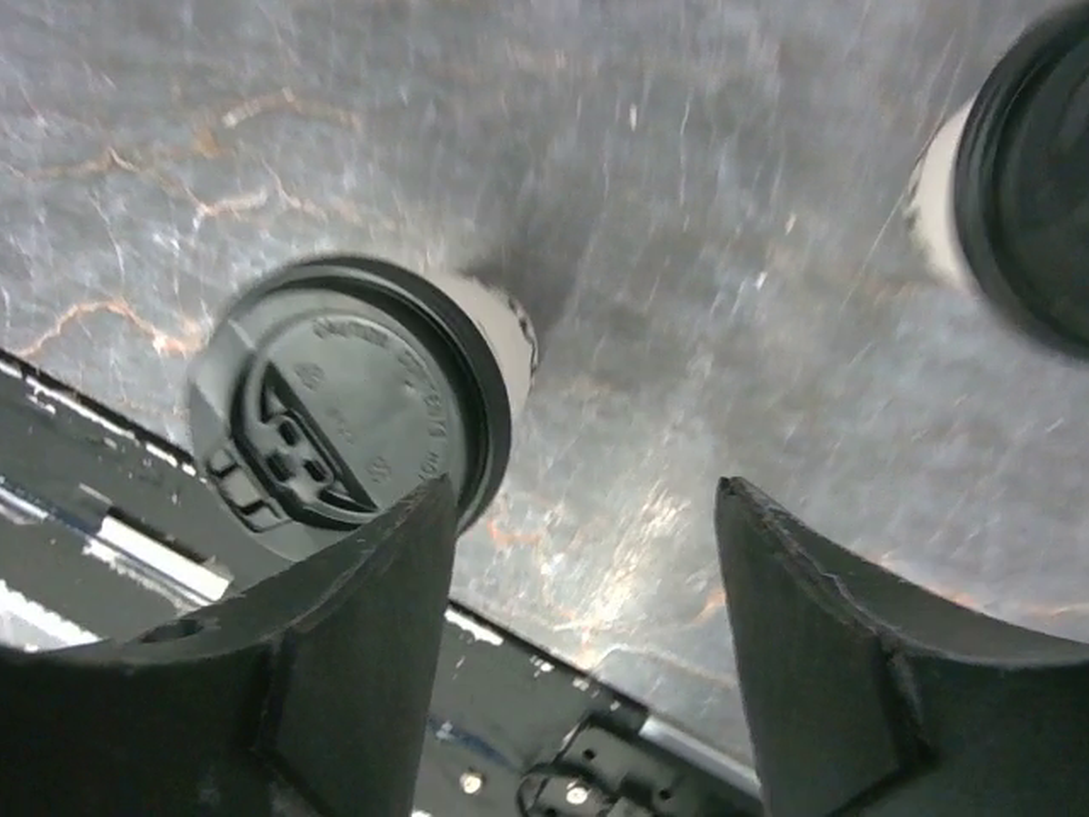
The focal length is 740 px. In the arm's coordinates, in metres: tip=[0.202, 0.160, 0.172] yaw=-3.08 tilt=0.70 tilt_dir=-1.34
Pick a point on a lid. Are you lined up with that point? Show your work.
Lid: pixel (347, 390)
Spot straight below the gripper: (643, 373)
Offset right in the picture ≈ -0.069 m
Offset up in the picture ≈ 0.012 m (as if seen from straight overhead; perspective puts the point's pixel below the landing spot)
Picture right, in the arm's axes = (cos(yaw), sin(yaw)) = (cos(-3.08), sin(-3.08)) = (-0.998, -0.062)
Picture up, in the arm's axes = (-sin(yaw), cos(yaw)) = (0.062, -0.998)
Move = offset right × picture right + offset up × picture up = -0.069 × (-0.998, -0.062) + 0.012 × (0.062, -0.998) = (0.070, -0.008) m
New position = tip + move = (0.202, 0.160) + (0.070, -0.008) = (0.272, 0.152) m
Length of the move = √(0.070² + (-0.008)²) = 0.070 m
Lined up (within 0.02 m)? 0.070 ≥ 0.02, so no
